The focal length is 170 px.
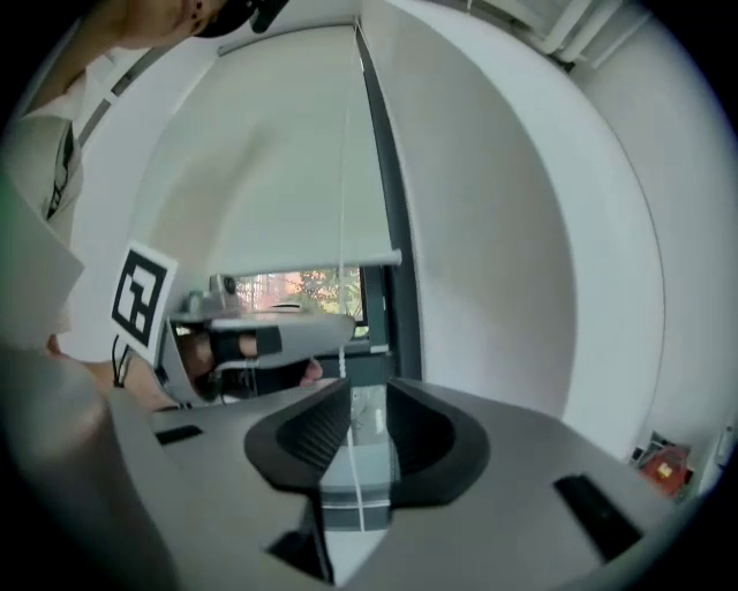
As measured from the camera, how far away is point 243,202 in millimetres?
258

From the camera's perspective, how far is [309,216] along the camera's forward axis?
0.856ft

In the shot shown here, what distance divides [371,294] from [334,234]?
0.121 meters

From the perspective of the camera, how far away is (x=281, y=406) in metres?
0.055

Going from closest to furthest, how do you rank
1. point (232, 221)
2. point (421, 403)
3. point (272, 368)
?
point (421, 403) < point (272, 368) < point (232, 221)

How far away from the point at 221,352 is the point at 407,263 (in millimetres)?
261

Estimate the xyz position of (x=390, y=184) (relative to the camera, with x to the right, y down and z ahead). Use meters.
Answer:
(0.038, -0.196, 0.281)

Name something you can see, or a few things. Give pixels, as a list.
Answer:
- chain strand (343,206)
- uncovered glass (310,286)

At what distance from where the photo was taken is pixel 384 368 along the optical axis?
0.321 meters

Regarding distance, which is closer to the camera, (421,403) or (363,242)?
(421,403)

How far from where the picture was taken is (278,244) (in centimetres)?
25.4

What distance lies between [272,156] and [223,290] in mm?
321

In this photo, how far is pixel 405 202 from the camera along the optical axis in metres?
0.279

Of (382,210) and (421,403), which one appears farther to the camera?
(382,210)

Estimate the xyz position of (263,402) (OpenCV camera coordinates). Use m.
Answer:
(-0.043, 0.044, 0.057)

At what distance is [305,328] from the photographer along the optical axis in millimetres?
113

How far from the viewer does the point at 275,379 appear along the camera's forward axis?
5.68 inches

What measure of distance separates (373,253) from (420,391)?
0.700 ft
